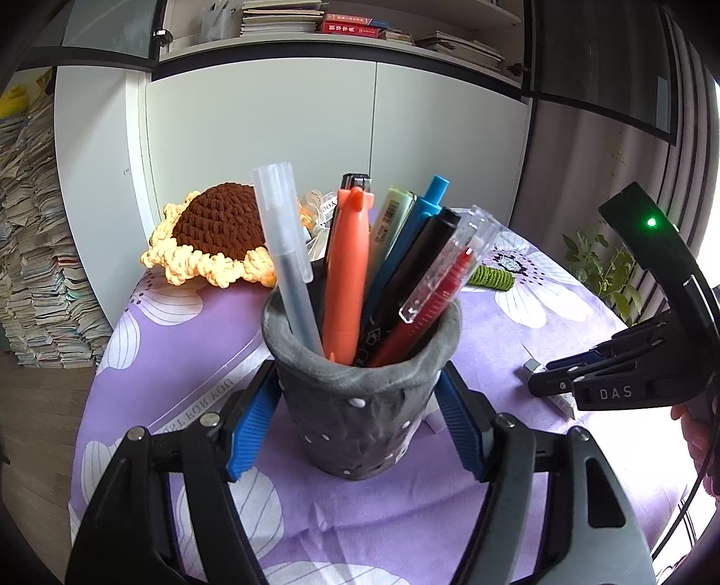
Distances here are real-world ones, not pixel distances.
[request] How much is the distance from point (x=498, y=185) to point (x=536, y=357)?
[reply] Looks like 73.7 centimetres.
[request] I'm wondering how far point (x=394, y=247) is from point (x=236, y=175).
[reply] 56.8 centimetres or so.
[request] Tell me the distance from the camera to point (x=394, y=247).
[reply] Estimated at 9.7 centimetres.
